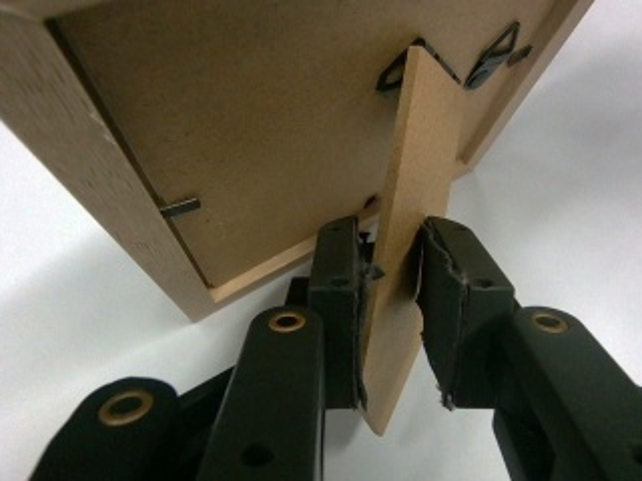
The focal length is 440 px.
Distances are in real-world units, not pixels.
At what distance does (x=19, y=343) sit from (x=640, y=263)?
21.2 centimetres

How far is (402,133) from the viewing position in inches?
3.04

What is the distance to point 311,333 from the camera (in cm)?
6.7

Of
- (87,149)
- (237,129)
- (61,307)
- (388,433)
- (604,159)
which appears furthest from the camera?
(604,159)

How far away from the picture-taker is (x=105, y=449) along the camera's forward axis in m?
0.05

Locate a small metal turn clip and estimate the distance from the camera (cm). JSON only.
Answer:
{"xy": [179, 207], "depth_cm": 9.6}

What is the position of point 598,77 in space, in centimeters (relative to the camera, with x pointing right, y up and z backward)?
(13.5, 8.0, -20.1)

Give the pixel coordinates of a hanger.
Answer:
[492, 63]

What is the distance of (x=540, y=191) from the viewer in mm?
167

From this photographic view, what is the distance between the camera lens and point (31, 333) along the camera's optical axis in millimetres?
144

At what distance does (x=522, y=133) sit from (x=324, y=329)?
15.2 cm

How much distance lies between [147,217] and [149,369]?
0.07 metres

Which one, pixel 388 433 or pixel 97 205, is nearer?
pixel 97 205

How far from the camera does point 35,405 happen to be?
13.3 cm

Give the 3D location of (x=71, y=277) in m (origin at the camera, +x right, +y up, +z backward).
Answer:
(-0.085, -0.013, -0.154)

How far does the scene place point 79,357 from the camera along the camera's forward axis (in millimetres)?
140

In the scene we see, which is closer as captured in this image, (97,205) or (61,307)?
(97,205)

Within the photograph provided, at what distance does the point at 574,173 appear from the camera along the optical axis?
6.74 inches

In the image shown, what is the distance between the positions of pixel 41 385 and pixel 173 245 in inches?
2.84
